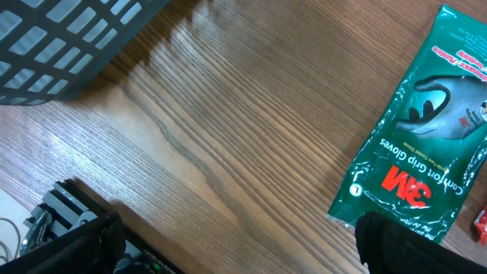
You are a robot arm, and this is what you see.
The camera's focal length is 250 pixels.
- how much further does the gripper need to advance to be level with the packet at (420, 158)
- Roughly 18cm ahead of the tips.
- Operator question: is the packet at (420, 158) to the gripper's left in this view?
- no
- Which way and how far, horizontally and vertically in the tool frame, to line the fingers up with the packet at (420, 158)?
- It's 21cm right and 8cm down in the gripper's frame.
